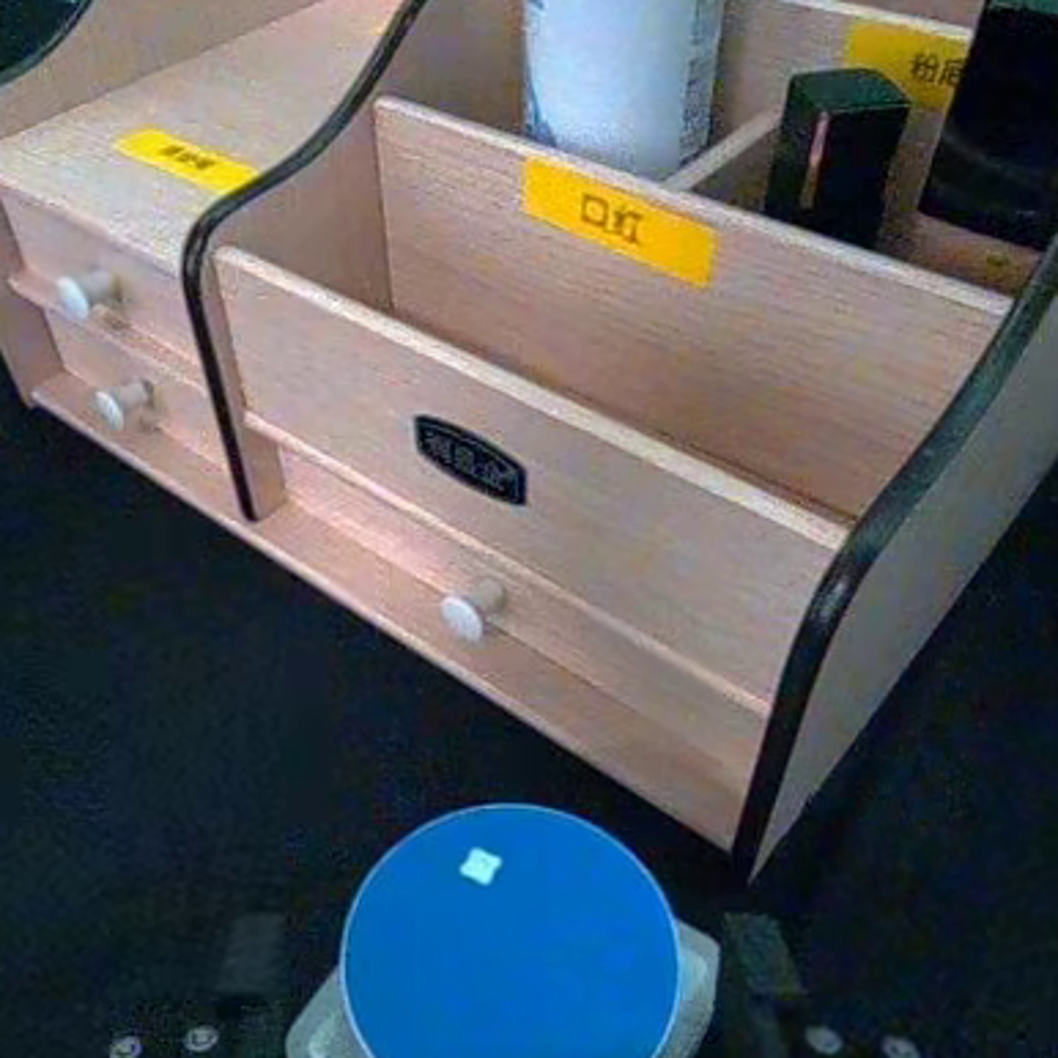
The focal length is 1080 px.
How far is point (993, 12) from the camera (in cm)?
18.2
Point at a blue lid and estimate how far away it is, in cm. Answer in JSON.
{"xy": [511, 946], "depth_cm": 16.1}
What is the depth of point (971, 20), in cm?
26.7
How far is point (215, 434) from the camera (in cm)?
31.0
